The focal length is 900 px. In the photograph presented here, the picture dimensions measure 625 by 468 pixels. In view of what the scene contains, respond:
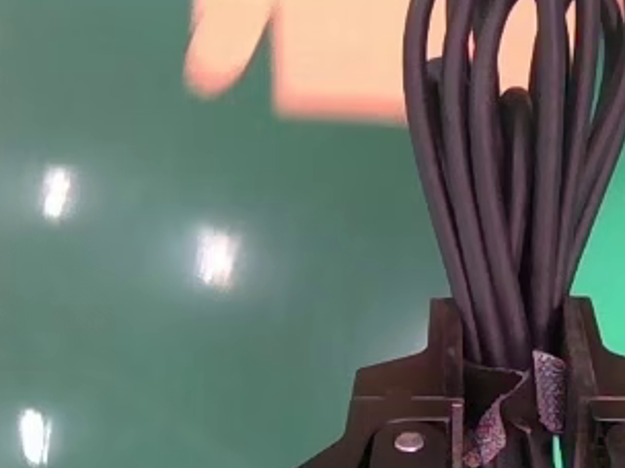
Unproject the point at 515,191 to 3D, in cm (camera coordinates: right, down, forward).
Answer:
(3.6, -0.7, 15.5)

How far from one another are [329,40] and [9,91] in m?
0.385

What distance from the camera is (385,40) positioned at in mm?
414

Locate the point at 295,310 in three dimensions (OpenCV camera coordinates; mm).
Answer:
(-8, 44, 509)

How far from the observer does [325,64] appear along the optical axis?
17.36 inches

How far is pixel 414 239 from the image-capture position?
1.449 feet

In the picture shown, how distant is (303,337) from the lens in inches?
19.84

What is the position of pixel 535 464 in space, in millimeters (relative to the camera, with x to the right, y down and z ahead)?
(37, 39, 144)

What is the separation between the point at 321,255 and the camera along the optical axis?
1.612 feet

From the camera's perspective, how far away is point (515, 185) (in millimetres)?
155

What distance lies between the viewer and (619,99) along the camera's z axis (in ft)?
0.499

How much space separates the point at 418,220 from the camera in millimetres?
440

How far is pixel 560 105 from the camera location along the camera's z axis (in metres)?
0.149
